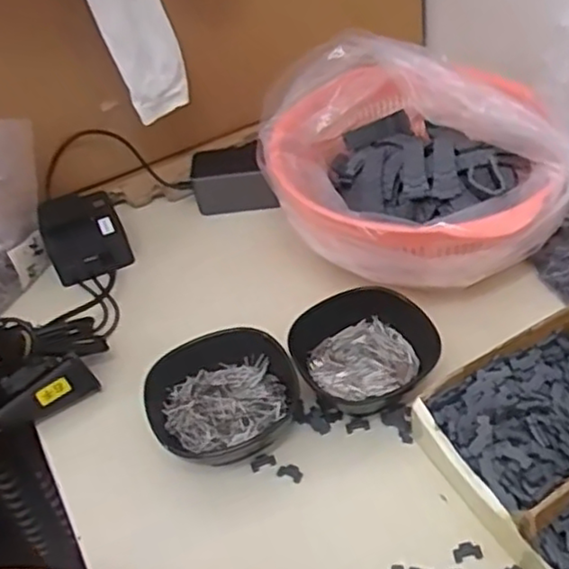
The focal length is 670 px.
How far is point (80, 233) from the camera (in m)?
0.625
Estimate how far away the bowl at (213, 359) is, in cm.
51.0
